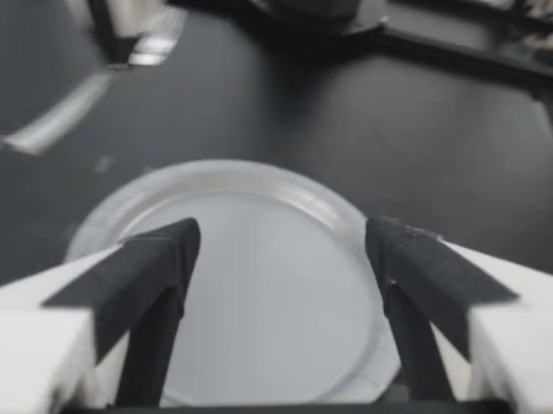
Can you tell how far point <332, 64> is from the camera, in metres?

about 0.693m

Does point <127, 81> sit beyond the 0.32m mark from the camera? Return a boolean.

true

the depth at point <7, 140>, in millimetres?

about 511mm

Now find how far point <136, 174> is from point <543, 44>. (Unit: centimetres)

about 67.1cm

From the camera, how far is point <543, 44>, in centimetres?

about 85.2cm

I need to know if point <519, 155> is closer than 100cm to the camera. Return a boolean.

true

